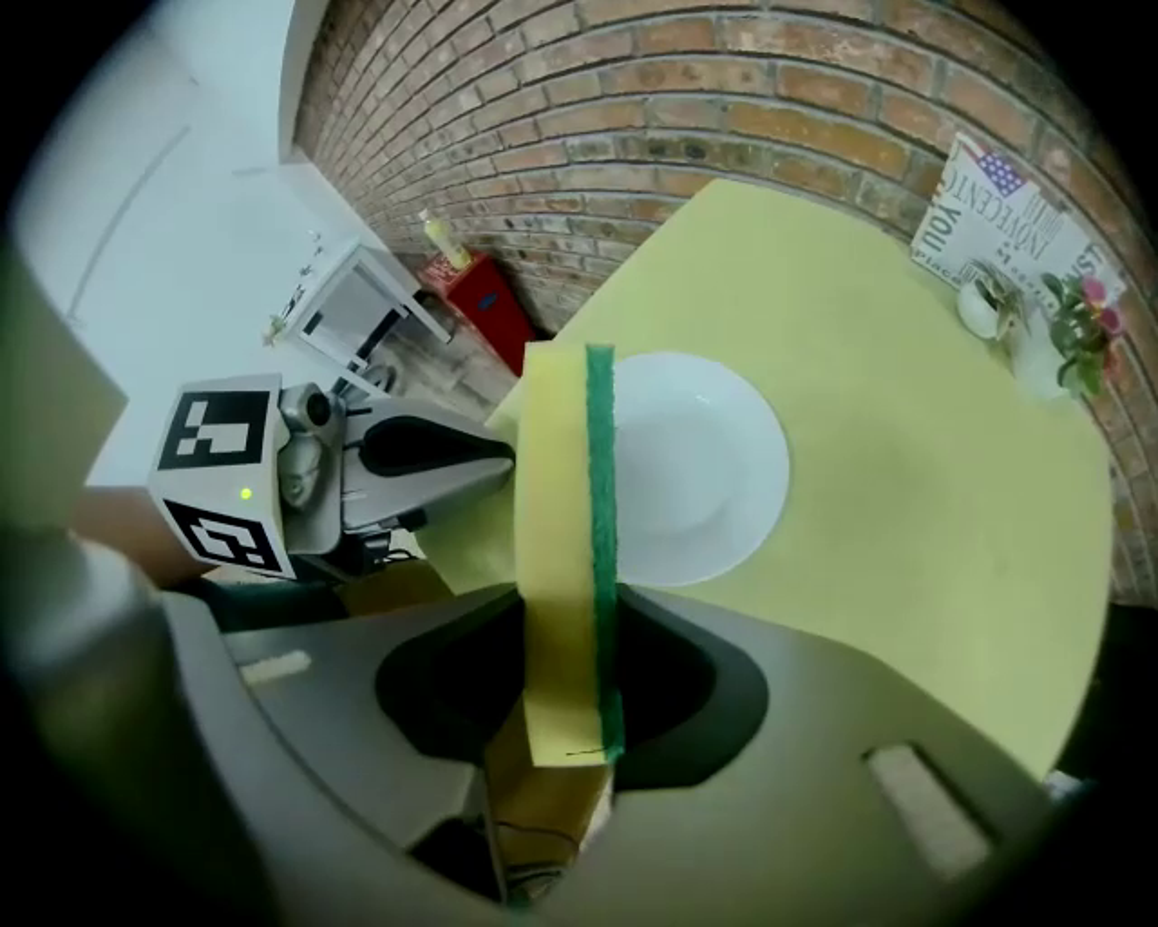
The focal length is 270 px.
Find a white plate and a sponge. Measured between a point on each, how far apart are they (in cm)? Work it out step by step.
White plate: pixel (701, 449), depth: about 16.6 cm
Sponge: pixel (565, 478), depth: about 9.4 cm
Gap in the image plane: about 8.3 cm
Depth gap = 16.6 - 9.4 = 7.2 cm
Total distance = sqrt(gap in the image plane^2 + depth gap^2) = sqrt(8.3^2 + 7.2^2) = 11.0 cm
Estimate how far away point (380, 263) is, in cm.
143.9
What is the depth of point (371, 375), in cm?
160.4
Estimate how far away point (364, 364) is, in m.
1.707
